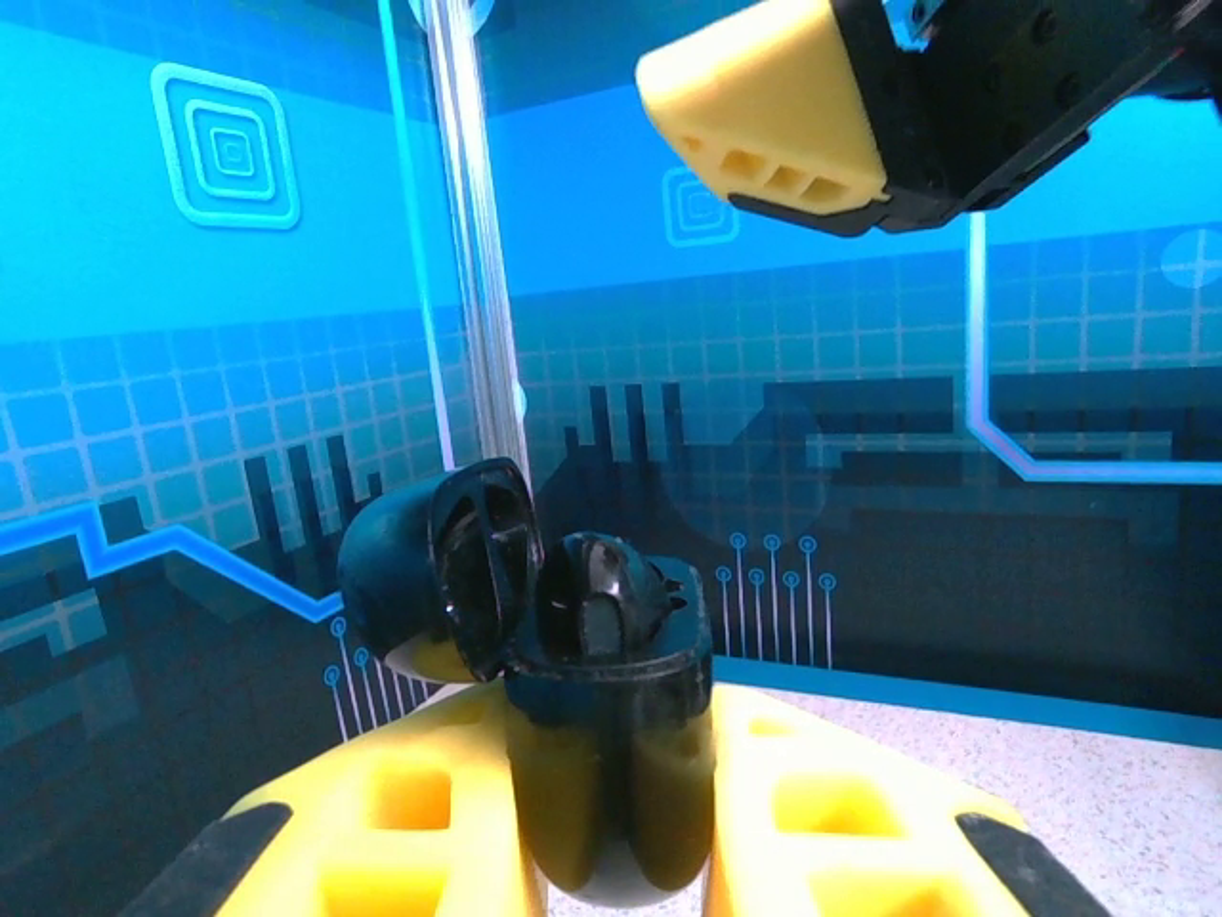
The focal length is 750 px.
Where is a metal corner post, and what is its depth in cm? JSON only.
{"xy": [468, 249], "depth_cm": 81.2}
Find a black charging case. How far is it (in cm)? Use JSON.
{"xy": [608, 765], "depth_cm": 7.3}
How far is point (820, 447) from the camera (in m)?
0.727
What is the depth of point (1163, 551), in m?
0.619
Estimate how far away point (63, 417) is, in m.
0.476
